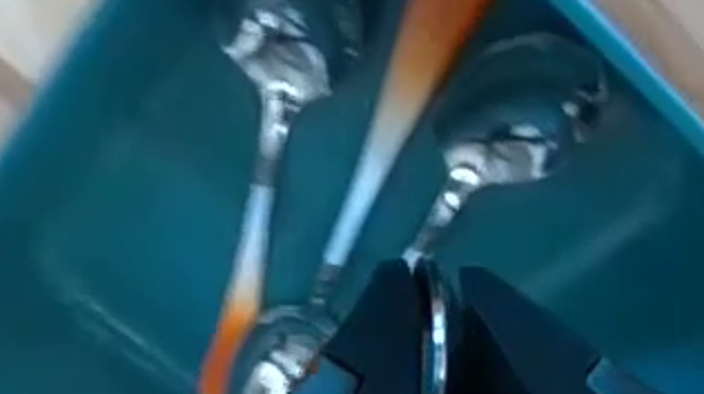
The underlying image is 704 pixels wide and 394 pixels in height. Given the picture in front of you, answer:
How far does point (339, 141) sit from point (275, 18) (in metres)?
0.040

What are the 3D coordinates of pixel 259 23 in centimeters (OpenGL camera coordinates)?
(-2.1, 4.0, -16.4)

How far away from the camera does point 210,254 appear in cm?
22.0

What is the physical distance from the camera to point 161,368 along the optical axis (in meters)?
0.245

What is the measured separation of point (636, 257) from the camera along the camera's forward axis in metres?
0.186

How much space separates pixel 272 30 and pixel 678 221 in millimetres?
110

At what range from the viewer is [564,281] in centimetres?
19.5

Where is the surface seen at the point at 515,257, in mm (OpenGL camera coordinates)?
(45, -16, -196)

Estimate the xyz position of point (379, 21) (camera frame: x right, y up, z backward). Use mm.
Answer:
(7, 42, -172)

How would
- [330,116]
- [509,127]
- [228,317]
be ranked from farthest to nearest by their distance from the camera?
[228,317] > [330,116] > [509,127]

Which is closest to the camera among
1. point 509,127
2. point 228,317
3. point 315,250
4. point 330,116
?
point 509,127

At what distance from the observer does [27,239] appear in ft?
0.749

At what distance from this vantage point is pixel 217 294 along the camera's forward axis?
22.8 centimetres

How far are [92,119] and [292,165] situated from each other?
0.058 meters

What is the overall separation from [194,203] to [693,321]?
0.463 ft

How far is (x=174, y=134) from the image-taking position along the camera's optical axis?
0.202 metres

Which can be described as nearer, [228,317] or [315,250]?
[315,250]

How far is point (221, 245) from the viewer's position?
0.218 m

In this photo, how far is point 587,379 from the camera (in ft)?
0.225

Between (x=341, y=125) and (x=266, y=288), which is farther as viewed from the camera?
(x=266, y=288)

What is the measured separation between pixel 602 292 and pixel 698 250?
27 mm

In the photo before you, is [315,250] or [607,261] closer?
[607,261]

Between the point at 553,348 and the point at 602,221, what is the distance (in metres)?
0.117
